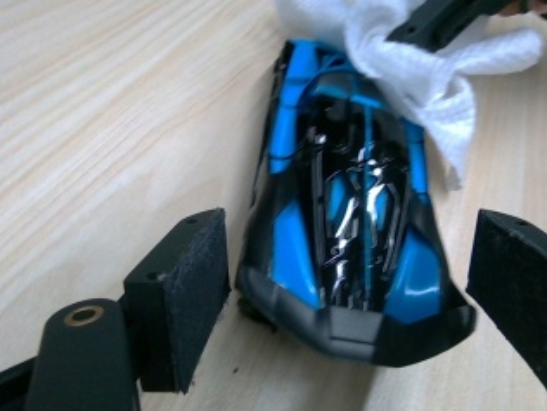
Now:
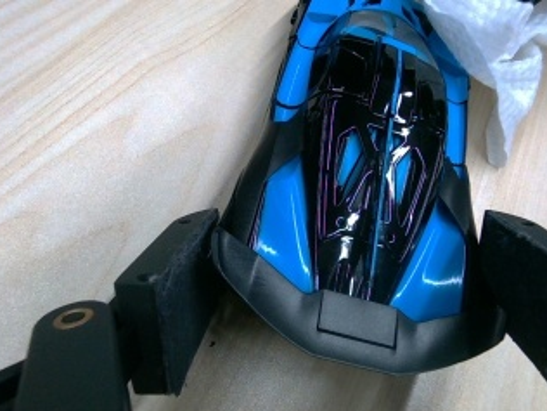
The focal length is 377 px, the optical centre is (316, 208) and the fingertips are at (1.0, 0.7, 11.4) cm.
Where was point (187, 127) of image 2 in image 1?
[199, 182]
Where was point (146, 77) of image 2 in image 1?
[160, 140]
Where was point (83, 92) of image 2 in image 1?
[108, 156]
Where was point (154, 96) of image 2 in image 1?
[169, 156]
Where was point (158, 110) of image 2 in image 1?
[173, 168]
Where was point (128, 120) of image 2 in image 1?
[148, 178]
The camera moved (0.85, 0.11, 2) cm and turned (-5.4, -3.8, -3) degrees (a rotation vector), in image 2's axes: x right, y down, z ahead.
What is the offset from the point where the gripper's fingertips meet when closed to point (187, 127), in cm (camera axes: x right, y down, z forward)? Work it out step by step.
Match in image 1: (199, 182)
Lens distortion: small
Without the rotation = (199, 182) rotated by (5.4, 3.8, 3) degrees = (227, 141)
Parallax in x = 227 − 187 = 40 px
Pixels from centre = 227 − 316 = -89 px
Depth = (focal length × move right − pixels from centre × move ahead) ÷ parallax = (377 × 0.85 − (-89) × 2) ÷ 40 = (320.45 − (-178)) ÷ 40 = 498.45 ÷ 40 = 12.5 cm
Right of the camera = (x − centre x) × depth ÷ focal length = (187 − 316) × 12.5 ÷ 377 = -4.3 cm
Down from the camera = (y − centre y) × depth ÷ focal length = (127 − 208) × 12.5 ÷ 377 = -2.7 cm
Offset = (right, down, depth) − fingertips = (-4.3, -2.7, 12.5) − (1.0, 0.7, 11.4) = (-5.3, -3.4, 1.1) cm
Would closing now pinch that exact spot? no
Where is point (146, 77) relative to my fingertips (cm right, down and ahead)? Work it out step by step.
Match in image 1: (160, 140)
Lens distortion: small
Without the rotation = (160, 140) rotated by (5.4, 3.8, 3) degrees = (190, 97)
Parallax in x = 190 − 146 = 44 px
Pixels from centre = 190 − 316 = -126 px
Depth = (focal length × move right − pixels from centre × move ahead) ÷ parallax = (377 × 0.85 − (-126) × 2) ÷ 44 = (320.45 − (-252)) ÷ 44 = 572.45 ÷ 44 = 13.0 cm
Right of the camera = (x − centre x) × depth ÷ focal length = (146 − 316) × 13.0 ÷ 377 = -5.9 cm
Down from the camera = (y − centre y) × depth ÷ focal length = (77 − 208) × 13.0 ÷ 377 = -4.5 cm
Offset = (right, down, depth) − fingertips = (-5.9, -4.5, 13.0) − (1.0, 0.7, 11.4) = (-6.9, -5.2, 1.6) cm
Would closing now pinch that exact spot? no
